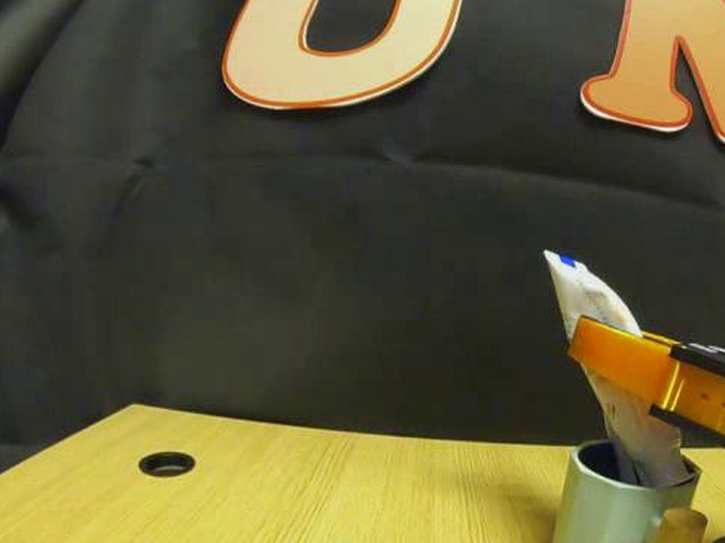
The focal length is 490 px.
- Checking: how far is the spot at pixel (691,270) from the spot at pixel (442,394) (mm)? Roughly is fine. Answer in JSON.
- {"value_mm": 314}
- Checking: how far is the spot at pixel (118,539) from the spot at pixel (158,331) (mm)? Roughly is fine. Answer in JSON.
- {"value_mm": 307}
- Checking: how far is the spot at pixel (509,479) from the spot at pixel (609,149) (mm)? Roughly is fine. Answer in JSON.
- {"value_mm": 392}
- Check whether the spot at pixel (158,331) lies at a greater depth than the spot at pixel (691,270). Answer in JSON.
- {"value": true}
